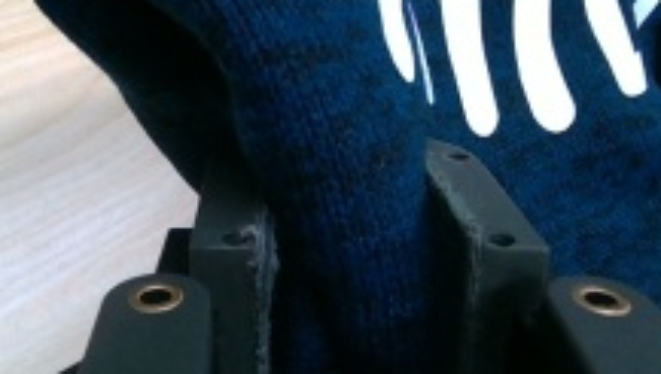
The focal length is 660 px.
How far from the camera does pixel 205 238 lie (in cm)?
7.6

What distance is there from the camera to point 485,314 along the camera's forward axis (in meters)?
0.077

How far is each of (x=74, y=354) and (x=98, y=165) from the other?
0.286 ft

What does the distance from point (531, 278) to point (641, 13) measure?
151 millimetres

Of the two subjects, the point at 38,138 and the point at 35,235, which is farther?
the point at 38,138

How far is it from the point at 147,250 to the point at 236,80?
212mm

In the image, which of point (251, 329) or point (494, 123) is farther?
point (494, 123)

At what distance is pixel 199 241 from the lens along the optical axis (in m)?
0.075

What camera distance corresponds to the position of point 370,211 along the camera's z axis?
83mm

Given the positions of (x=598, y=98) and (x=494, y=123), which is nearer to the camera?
(x=494, y=123)

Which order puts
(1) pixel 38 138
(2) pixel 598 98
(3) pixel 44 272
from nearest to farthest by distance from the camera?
(2) pixel 598 98, (3) pixel 44 272, (1) pixel 38 138

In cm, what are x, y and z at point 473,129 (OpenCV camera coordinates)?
(2.7, -1.1, 12.8)

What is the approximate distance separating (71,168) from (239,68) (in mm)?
227

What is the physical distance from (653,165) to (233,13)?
0.122 m

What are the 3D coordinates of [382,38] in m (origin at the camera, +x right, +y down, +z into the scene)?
(0.007, -0.020, 0.090)

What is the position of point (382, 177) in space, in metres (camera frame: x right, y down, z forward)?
(0.006, -0.001, 0.084)

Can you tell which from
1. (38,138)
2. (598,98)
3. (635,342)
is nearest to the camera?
(635,342)

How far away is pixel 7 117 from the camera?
277 millimetres

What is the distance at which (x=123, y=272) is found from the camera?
26.5cm

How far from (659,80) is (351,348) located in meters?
0.163

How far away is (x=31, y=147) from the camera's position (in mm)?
275

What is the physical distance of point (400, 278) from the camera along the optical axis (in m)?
0.085

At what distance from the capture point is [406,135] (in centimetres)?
8.9
